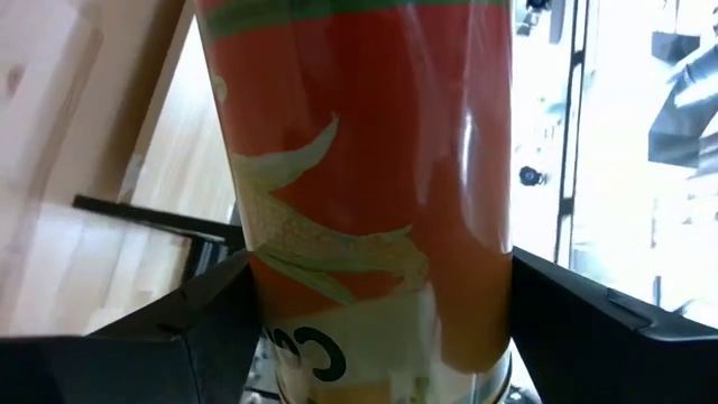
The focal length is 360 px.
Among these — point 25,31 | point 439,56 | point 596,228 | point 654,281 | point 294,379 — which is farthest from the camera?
point 596,228

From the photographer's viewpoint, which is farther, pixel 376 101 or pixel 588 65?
pixel 588 65

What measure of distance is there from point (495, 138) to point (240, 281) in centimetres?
6.1

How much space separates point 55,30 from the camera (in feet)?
0.83

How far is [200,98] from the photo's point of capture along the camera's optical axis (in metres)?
0.37

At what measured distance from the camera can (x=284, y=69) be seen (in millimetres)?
62

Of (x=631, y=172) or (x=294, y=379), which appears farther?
(x=631, y=172)

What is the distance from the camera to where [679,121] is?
201.9 centimetres

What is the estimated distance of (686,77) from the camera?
190.7cm

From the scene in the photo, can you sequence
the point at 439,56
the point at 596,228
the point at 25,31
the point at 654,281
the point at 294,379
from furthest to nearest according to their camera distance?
the point at 596,228 → the point at 654,281 → the point at 25,31 → the point at 294,379 → the point at 439,56

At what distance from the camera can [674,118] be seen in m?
2.02

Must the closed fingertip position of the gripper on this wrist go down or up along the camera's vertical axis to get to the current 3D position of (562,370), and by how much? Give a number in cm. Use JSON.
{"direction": "down", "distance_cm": 1.7}

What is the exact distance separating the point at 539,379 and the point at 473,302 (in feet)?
0.10

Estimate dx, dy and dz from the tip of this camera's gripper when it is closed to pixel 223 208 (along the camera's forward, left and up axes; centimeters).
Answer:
(34.9, 17.7, 0.9)

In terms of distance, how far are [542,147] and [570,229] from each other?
100.4 centimetres

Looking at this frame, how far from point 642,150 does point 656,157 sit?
0.298 feet

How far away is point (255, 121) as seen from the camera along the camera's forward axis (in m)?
0.07

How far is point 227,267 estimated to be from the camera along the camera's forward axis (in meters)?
0.09

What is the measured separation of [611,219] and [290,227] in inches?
112.04

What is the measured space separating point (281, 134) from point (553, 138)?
11.711 feet

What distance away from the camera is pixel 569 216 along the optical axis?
248.6cm

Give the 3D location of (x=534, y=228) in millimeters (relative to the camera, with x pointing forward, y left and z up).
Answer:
(3220, -1554, -245)

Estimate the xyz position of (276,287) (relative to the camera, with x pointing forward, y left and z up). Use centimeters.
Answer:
(7.7, 1.7, -1.8)

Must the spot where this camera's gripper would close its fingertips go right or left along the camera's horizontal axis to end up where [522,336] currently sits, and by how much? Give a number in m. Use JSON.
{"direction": "right", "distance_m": 0.030}

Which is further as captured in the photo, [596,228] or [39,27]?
[596,228]

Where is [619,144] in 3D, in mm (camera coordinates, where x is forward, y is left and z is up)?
(2285, -1645, 353)

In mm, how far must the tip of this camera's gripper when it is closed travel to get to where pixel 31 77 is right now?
280
